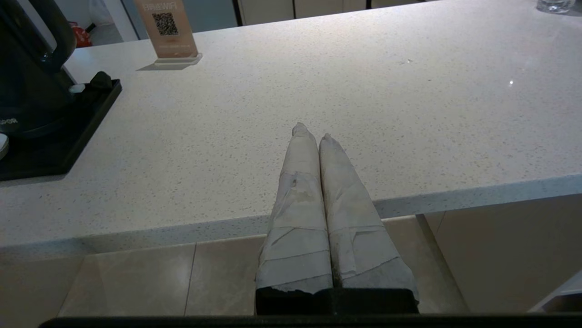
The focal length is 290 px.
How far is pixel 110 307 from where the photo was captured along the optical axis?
1.176 m

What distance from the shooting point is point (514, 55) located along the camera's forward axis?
0.505m

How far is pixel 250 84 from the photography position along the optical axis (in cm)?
52.5

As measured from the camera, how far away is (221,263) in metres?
1.253

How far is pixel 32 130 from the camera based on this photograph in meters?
0.456

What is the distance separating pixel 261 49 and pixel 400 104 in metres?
0.337

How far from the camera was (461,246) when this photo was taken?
1017 millimetres

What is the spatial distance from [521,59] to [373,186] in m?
0.388

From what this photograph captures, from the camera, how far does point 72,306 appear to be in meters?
1.189

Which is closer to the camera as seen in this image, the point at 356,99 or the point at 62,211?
the point at 62,211

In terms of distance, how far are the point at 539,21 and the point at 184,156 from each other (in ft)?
2.352

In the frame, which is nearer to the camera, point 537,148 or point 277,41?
point 537,148

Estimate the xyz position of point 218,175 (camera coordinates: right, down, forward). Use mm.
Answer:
(-94, 10, 372)

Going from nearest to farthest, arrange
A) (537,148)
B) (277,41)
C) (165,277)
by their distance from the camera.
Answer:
(537,148) → (277,41) → (165,277)

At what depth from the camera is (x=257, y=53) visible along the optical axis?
0.620 m

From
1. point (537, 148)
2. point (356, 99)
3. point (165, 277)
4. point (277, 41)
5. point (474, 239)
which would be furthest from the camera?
point (165, 277)

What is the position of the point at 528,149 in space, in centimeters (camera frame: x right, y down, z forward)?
(28.2, -2.1, 35.4)

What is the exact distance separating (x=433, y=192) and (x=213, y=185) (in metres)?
0.253

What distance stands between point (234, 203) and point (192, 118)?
202 millimetres

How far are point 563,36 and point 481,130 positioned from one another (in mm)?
344

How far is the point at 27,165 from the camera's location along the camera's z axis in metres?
0.415

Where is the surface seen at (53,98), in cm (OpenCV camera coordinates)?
(-38.1, -10.9, 46.7)
